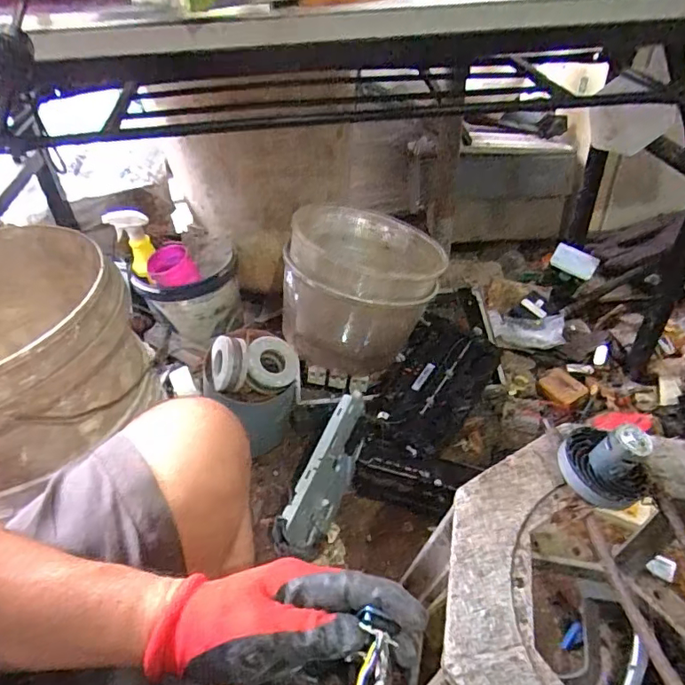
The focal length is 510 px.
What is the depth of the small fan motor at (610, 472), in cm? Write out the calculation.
Opposite edges: (557, 451), (652, 451)
Physical size ~ 9.3 cm
Apparent size = 652 - 557 = 95 px
Distance from the camera = focal length * physical size / apparent size = 510 * 9.3 / 95 = 49.9 cm
